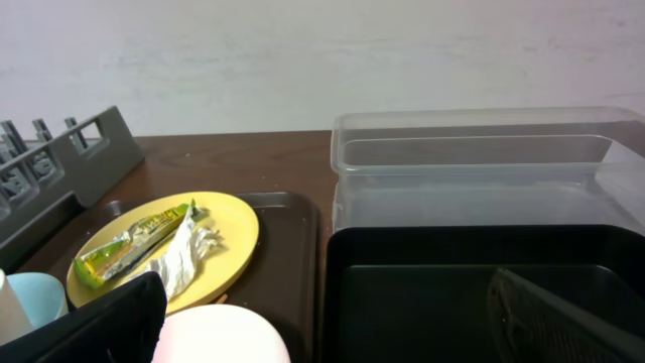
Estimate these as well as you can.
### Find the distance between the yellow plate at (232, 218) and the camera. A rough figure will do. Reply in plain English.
15 in.

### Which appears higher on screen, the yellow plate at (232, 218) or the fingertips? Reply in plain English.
The yellow plate at (232, 218) is higher in the 2D image.

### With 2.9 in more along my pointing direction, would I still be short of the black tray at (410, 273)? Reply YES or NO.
YES

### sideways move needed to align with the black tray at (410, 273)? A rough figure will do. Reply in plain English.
Probably 3 in right.

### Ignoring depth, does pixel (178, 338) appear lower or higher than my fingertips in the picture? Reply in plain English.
Pixel (178, 338) is lower in the picture.

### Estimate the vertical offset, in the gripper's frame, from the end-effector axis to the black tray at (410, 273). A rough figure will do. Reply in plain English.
The TCP, moving up or down in the tool frame to center on the black tray at (410, 273), needs to go 5 in down.

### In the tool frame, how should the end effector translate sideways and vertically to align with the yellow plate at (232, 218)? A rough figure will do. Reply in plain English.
It's 4 in left and 5 in down in the gripper's frame.

